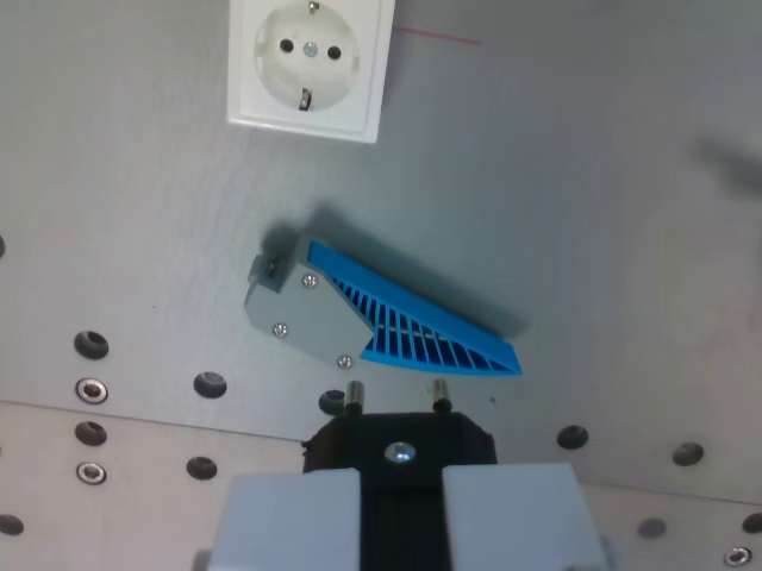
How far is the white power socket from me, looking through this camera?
11.6 inches

